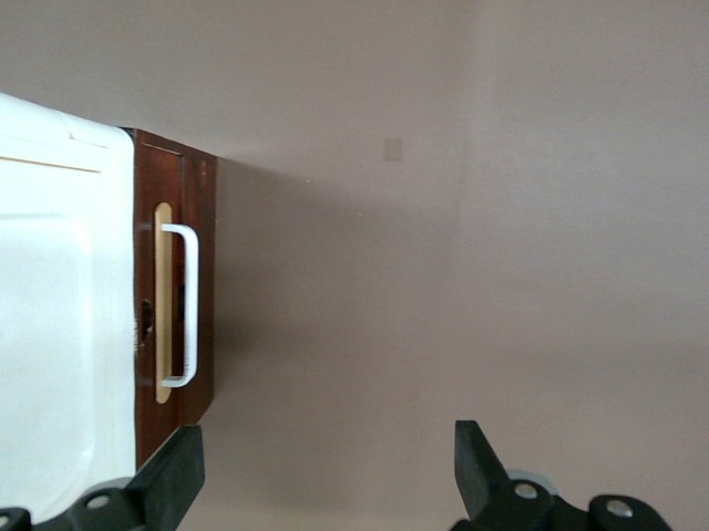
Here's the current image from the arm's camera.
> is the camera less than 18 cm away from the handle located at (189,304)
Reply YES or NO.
NO
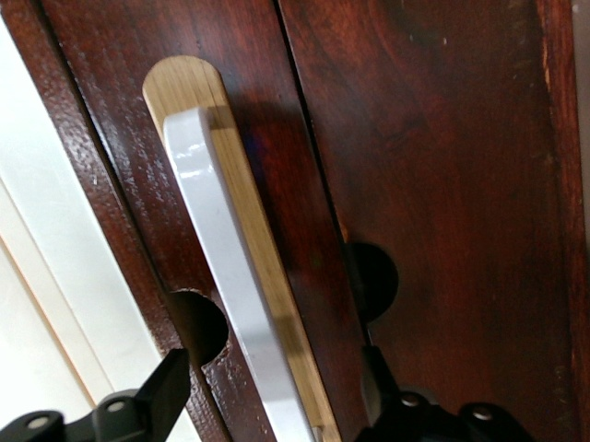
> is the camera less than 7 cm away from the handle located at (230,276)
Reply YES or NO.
NO
